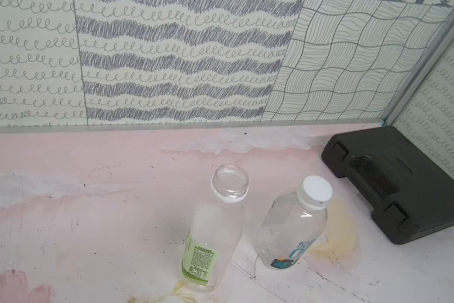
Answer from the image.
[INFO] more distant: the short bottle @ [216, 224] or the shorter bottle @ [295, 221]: The shorter bottle.
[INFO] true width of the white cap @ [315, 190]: 0.04 metres.
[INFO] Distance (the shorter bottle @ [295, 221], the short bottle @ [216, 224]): 0.13 metres.
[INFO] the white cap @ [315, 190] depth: 0.38 metres.
